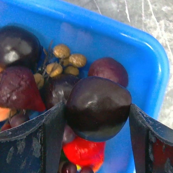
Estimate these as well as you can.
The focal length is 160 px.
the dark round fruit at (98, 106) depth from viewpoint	12.3 cm
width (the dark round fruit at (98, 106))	5.5 cm
